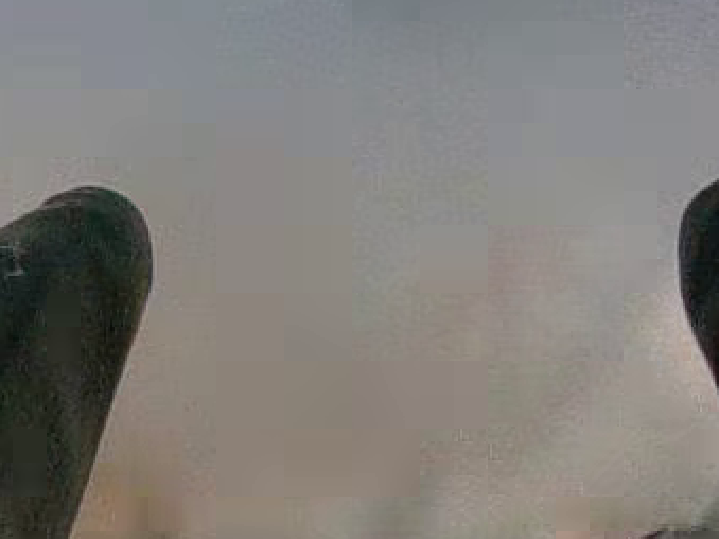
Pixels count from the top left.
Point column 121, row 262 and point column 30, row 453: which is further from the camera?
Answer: point column 121, row 262
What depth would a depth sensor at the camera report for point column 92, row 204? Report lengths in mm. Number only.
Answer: 91
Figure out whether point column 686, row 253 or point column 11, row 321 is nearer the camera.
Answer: point column 11, row 321
